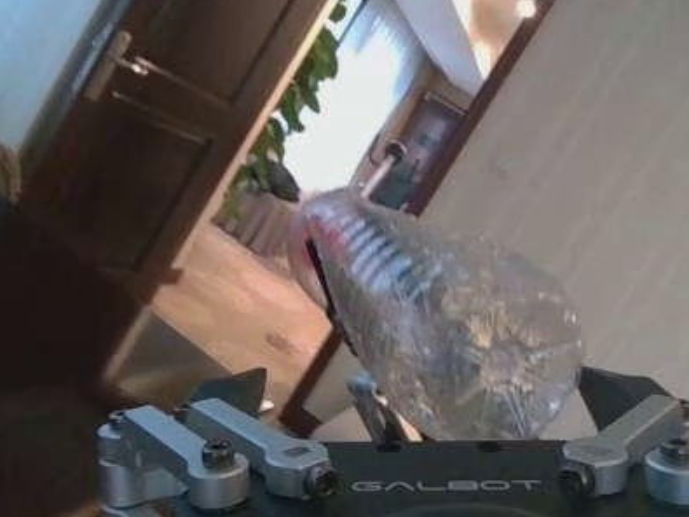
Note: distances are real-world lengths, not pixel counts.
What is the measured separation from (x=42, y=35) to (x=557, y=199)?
5.968 feet

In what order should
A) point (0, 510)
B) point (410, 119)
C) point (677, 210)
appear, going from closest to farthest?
point (0, 510) → point (677, 210) → point (410, 119)

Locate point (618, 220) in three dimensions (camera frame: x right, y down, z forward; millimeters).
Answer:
(989, -136, 2421)

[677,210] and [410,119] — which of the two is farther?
[410,119]

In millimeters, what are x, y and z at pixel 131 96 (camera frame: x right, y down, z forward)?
(-699, -534, 2281)

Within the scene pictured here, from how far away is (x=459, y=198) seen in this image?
2532mm

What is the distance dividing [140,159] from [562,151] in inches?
59.77

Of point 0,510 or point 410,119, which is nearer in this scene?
point 0,510

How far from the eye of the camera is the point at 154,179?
2574 millimetres

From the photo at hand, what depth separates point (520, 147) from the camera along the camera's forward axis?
246.8cm

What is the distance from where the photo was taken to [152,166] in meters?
2.533

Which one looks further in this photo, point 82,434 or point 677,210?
point 677,210

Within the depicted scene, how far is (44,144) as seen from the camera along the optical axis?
2.186 metres

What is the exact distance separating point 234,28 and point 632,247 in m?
1.632

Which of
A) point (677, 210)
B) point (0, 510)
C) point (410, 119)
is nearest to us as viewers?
point (0, 510)

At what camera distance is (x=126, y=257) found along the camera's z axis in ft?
8.765

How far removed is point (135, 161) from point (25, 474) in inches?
83.05

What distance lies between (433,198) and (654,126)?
0.838 m

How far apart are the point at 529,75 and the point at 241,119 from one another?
3.678ft

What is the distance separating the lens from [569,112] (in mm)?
2438

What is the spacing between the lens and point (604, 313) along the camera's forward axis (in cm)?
246.5

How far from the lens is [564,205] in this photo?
245.5 cm

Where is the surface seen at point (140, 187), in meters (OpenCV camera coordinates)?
(-0.741, -0.261, 2.543)
